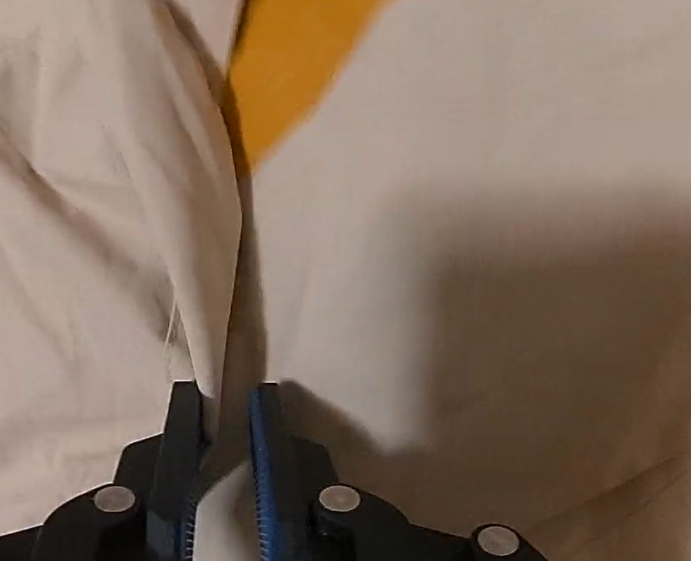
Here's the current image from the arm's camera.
depth of the spot at <226, 104>
I need it in metres.
=> 0.155 m
Please determine how far apart the spot at <236, 195> and the spot at <74, 342> are. I need it in metres.
=> 0.061 m
What is the true 3D distance from the spot at <14, 6> to the spot at <620, 491>, in metres?
=> 0.260 m
Between the spot at <162, 182> and the spot at <502, 224>, what's the distance, in metres?
=> 0.083 m
So is the spot at <236, 195> further from the camera than 0.08 m, would you say?
=> Yes
